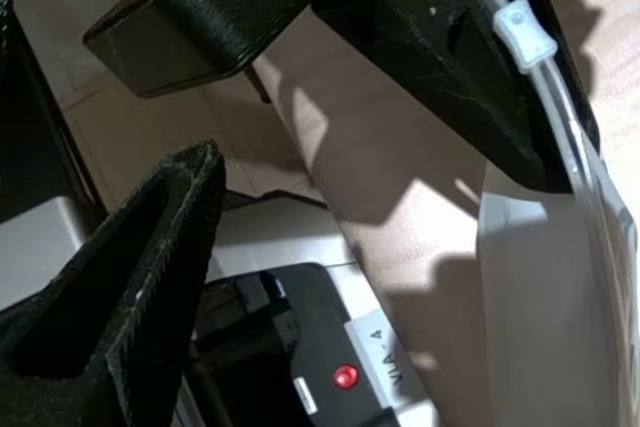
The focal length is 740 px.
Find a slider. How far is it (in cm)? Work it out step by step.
Position in the image: (523, 34)
Opposite edges: (506, 6), (541, 62)
Apparent size = √((541 - 506)² + (62 - 6)²) = 66 px
Real size ≈ 1.4 cm
Depth = focal length × real size / apparent size = 740 × 1.4 / 66 = 15.7 cm
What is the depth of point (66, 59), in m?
1.243
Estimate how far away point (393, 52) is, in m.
0.157
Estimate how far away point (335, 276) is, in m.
0.830
